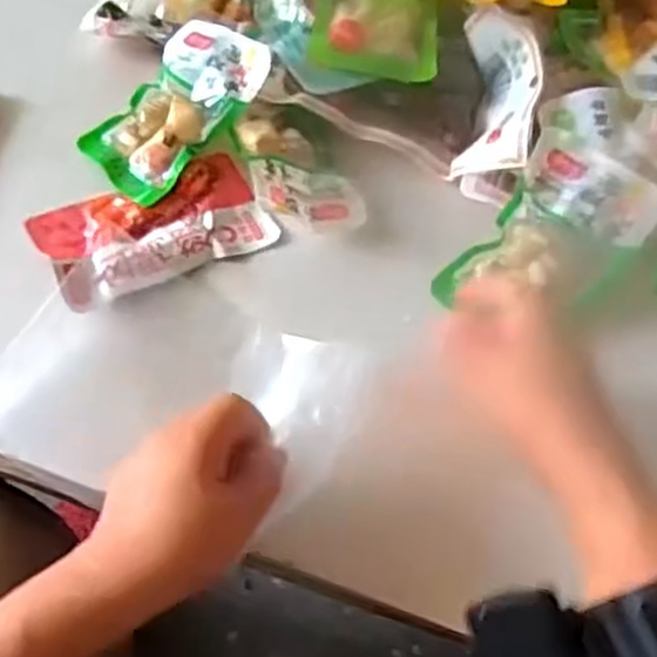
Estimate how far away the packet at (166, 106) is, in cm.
54.2
